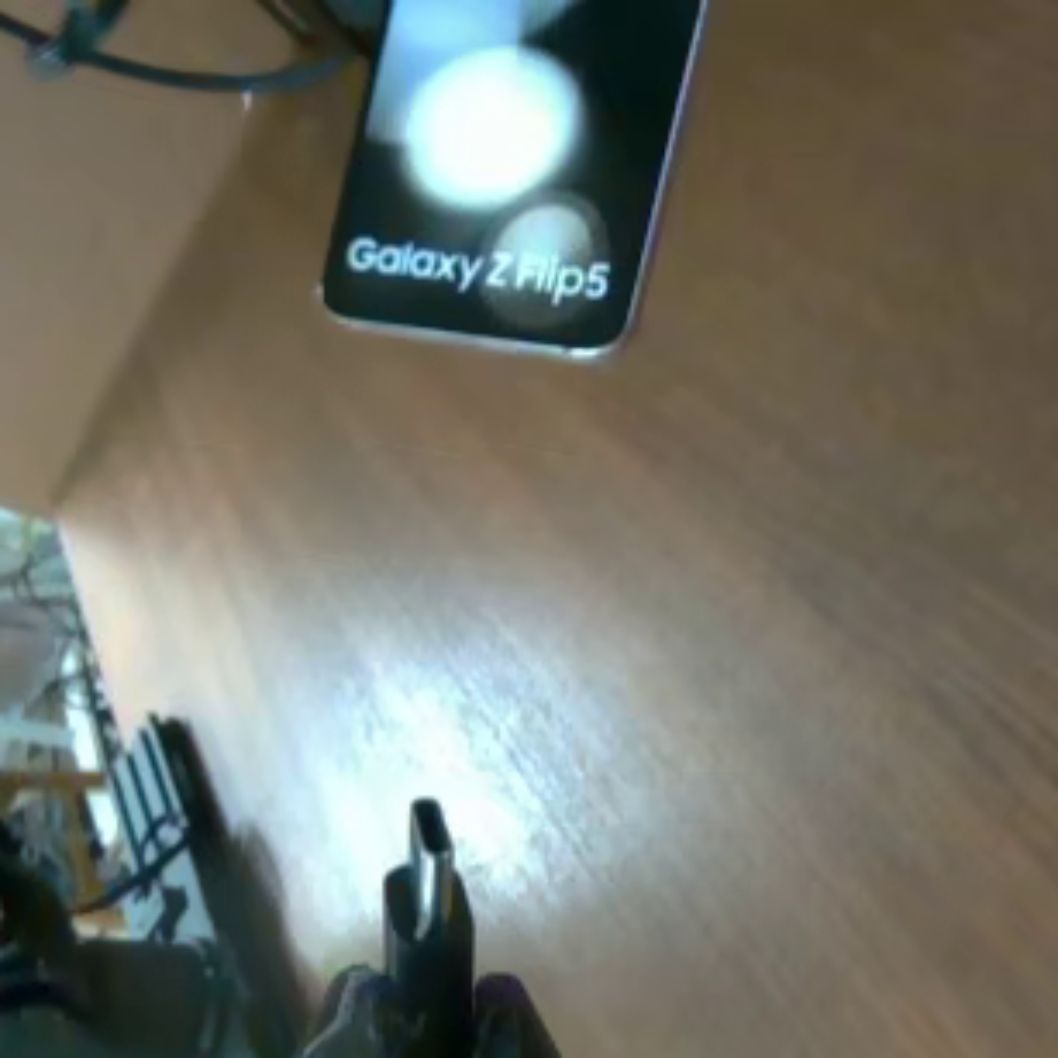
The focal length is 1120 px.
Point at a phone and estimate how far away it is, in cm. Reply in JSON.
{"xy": [525, 87], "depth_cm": 23.0}
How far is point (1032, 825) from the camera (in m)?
0.318
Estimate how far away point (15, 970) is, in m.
0.457
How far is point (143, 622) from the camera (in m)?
0.777
